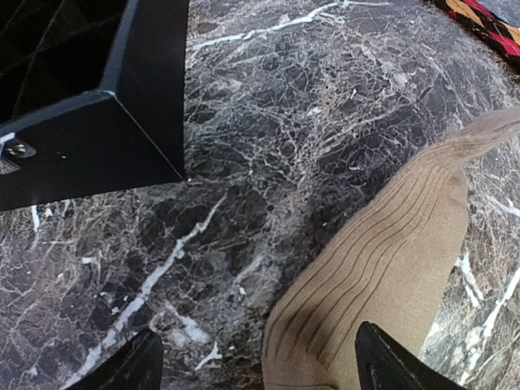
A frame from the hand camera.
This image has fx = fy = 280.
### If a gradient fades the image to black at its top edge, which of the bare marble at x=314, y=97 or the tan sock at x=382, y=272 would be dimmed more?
the bare marble

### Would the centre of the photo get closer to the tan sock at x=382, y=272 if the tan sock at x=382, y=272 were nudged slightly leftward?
yes

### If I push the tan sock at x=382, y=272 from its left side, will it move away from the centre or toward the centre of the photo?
away from the centre

